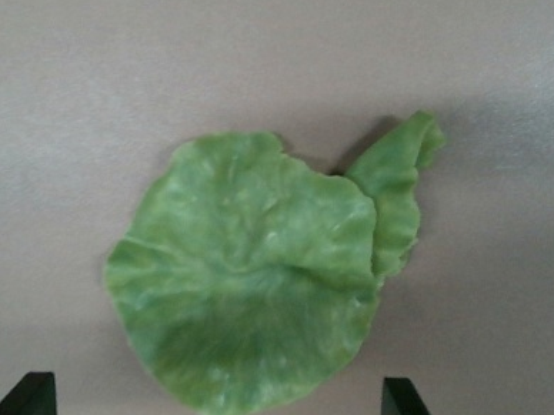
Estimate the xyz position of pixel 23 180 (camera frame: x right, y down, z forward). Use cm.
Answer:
(-10.5, -1.1, 22.3)

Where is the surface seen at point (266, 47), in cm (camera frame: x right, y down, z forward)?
(-0.4, -6.4, 22.0)

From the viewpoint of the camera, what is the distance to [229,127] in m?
0.223

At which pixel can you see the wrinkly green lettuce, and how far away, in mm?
[250, 290], 224 mm

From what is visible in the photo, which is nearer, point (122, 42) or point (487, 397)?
point (122, 42)

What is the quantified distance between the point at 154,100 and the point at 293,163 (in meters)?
0.062

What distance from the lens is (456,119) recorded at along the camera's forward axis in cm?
22.5

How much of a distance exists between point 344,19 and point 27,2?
127 millimetres

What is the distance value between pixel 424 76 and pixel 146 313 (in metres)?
0.148

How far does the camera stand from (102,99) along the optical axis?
0.220m

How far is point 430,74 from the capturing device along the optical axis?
0.730 feet

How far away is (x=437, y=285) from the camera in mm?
233

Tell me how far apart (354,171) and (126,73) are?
0.099 meters

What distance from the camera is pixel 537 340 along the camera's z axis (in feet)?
0.774

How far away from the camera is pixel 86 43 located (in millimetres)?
217

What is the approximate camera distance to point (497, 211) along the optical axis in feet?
0.753
